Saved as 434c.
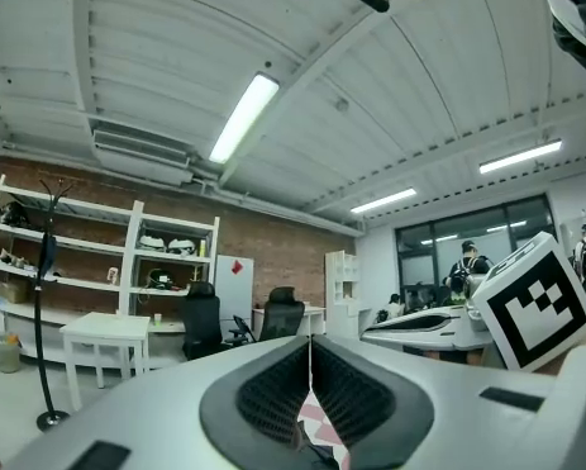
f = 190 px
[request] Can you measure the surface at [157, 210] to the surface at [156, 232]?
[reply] 1.1 ft
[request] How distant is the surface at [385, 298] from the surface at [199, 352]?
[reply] 13.7 ft
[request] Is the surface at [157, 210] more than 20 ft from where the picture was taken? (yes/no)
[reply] No
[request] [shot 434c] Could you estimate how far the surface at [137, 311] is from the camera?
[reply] 7.0 ft
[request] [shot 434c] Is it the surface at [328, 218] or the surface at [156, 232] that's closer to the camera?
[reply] The surface at [156, 232]
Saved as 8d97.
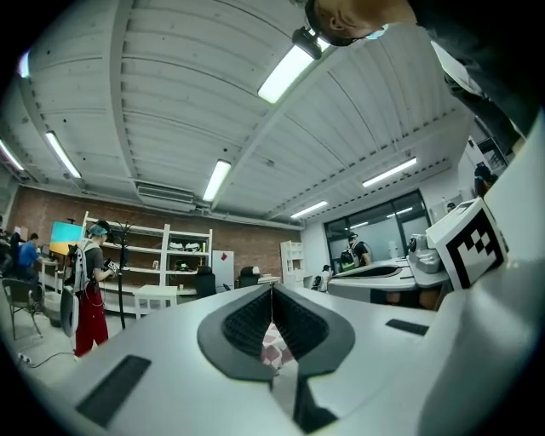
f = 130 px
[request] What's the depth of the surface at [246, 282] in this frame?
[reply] 7.2 ft
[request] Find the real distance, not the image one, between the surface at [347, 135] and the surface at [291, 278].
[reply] 13.7 ft
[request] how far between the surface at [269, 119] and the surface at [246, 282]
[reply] 8.2 ft
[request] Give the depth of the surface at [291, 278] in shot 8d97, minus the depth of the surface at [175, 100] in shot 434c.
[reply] 8.1 ft
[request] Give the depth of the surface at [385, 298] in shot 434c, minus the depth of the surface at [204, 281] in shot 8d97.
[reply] 6.4 ft
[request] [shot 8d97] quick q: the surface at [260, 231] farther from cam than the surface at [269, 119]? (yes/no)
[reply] Yes
